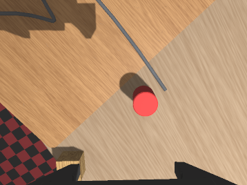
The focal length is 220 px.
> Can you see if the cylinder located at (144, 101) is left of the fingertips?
nope
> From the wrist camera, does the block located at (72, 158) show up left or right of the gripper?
left
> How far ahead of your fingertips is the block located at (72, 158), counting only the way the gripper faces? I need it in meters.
0.204 meters
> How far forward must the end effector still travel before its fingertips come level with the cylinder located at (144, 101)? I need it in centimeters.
16.7 centimeters
